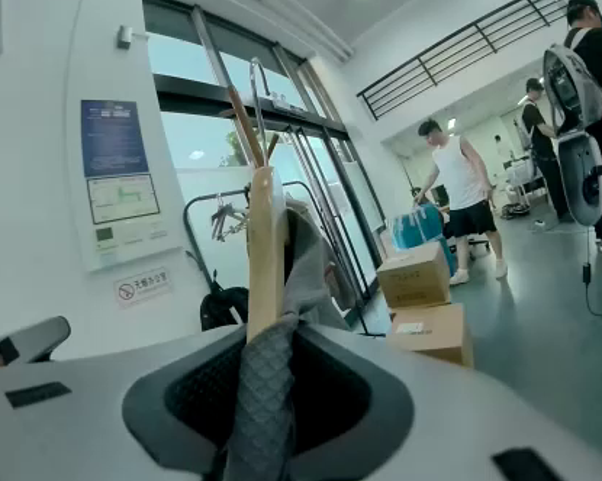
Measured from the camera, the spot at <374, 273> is 10.5ft away.
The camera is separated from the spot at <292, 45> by 10.7ft.
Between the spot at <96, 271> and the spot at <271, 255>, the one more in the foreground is the spot at <271, 255>.
